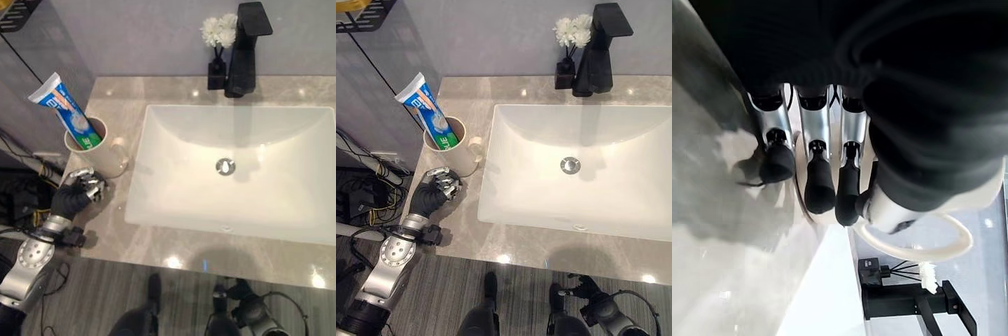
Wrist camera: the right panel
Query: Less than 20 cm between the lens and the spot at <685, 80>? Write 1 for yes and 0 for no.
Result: 1
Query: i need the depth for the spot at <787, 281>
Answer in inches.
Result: 8 in.
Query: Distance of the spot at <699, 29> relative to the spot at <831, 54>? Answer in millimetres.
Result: 65 mm.
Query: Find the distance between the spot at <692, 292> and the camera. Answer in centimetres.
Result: 7 cm.
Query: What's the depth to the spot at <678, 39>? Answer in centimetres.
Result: 8 cm.
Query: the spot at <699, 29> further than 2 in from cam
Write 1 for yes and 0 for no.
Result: 1
